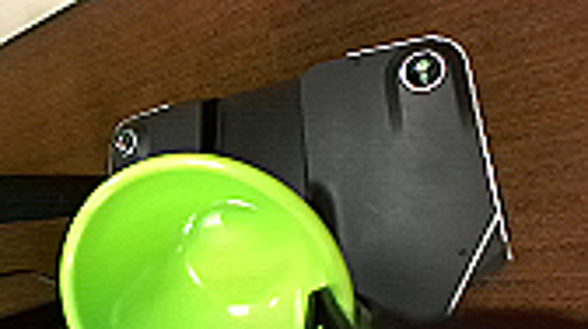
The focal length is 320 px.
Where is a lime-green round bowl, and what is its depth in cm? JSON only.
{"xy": [201, 250], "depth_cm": 16.7}
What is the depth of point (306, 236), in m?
0.14
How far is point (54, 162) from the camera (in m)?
1.06
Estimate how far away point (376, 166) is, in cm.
42.4
